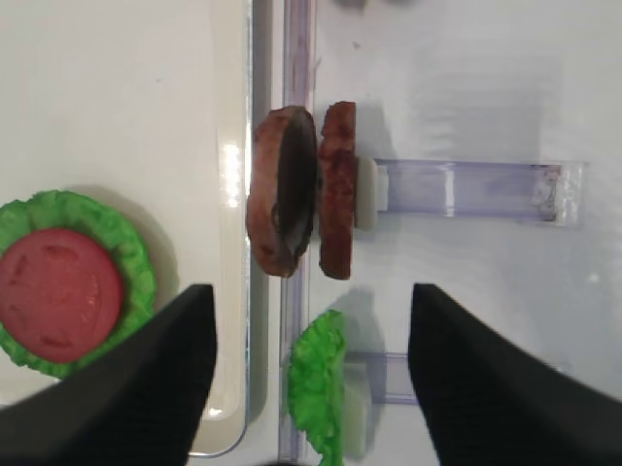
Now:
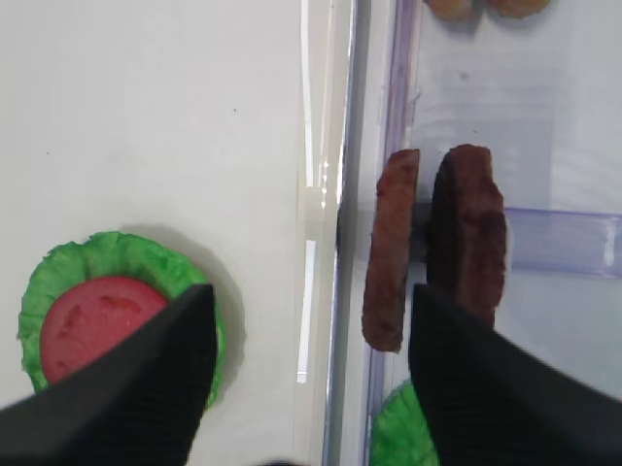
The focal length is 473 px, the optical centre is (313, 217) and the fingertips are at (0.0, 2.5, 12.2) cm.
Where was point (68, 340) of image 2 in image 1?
[18, 286]
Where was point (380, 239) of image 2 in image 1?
[255, 176]
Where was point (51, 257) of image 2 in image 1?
[0, 215]
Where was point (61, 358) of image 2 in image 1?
[13, 303]
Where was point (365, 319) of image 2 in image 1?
[252, 245]
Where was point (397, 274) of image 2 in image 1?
[268, 203]
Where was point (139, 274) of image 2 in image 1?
[77, 226]
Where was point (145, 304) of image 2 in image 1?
[82, 252]
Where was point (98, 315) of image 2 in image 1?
[43, 263]
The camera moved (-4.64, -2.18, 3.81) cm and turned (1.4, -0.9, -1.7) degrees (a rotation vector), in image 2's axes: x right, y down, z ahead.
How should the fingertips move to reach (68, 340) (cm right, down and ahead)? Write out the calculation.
In image 1: (18, 286)
Lens distortion: small
Corrected for the turn = (18, 286) rotated by (-1.4, 0.9, 1.7) degrees = (25, 288)
Disparity in y = 288 - 340 = -52 px
Pixels from centre = 288 - 217 = 71 px
Depth = (focal length * move down - pixels from centre * move ahead) / disparity = (473 * (-2.18) - 71 * 3.81) / (-52) = (-1031.14 - 270.51) / (-52) = -1301.65 / (-52) = 25.0 cm
Right of the camera ≈ -12.8 cm
Down from the camera ≈ 6.4 cm
From the fingertips = (right, down, depth) - fingertips = (-12.8, 6.4, 25.0) - (0.0, 2.5, 12.2) = (-12.8, 3.9, 12.8) cm
Would the fingertips close on that exact spot? no
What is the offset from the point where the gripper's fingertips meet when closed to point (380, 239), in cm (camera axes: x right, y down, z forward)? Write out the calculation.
In image 1: (255, 176)
Lens distortion: small
Corrected for the turn = (255, 176) rotated by (-1.4, 0.9, 1.7) degrees = (264, 186)
Disparity in x = 264 - 380 = -116 px
Pixels from centre = 264 - 313 = -49 px
Depth = (focal length * move right - pixels from centre * move ahead) / disparity = (473 * (-4.64) - (-49) * 3.81) / (-116) = (-2194.72 - (-186.69)) / (-116) = -2008.03 / (-116) = 17.3 cm
Right of the camera = (x - centre x) * depth / focal length = (380 - 313) * 17.3 / 473 = 2.5 cm
Down from the camera = (y - centre y) * depth / focal length = (239 - 217) * 17.3 / 473 = 0.8 cm
From the fingertips = (right, down, depth) - fingertips = (2.5, 0.8, 17.3) - (0.0, 2.5, 12.2) = (2.5, -1.7, 5.1) cm
Would the fingertips close on that exact spot? no
